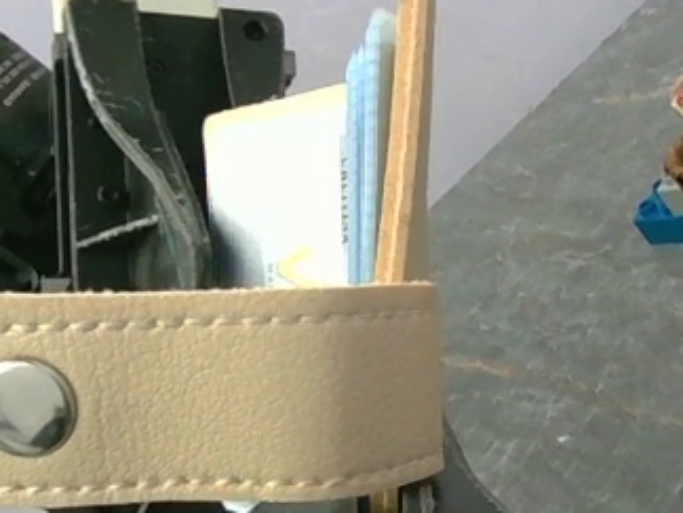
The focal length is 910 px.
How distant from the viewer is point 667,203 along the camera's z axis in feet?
1.53

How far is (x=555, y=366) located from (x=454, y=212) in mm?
275

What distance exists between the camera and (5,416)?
0.09 metres

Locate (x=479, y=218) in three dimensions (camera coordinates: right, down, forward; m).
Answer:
(0.106, -0.028, 0.694)

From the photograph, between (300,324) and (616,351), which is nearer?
(300,324)

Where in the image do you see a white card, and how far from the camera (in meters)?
(277,197), 0.208 meters

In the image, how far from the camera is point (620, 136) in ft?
2.06

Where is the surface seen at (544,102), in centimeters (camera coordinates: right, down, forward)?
(17.3, -12.9, 76.9)

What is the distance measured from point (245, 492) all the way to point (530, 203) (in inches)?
22.95

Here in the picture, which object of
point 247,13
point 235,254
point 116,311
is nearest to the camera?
point 116,311

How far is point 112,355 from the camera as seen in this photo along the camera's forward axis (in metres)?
0.09

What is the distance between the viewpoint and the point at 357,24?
80.8cm

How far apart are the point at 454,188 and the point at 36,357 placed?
0.71m

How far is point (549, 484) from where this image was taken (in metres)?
0.42

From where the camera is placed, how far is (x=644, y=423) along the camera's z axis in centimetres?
40.2

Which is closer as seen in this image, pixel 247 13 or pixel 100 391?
pixel 100 391

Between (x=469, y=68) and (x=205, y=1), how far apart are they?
55.4 centimetres

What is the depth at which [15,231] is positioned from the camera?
0.38 metres
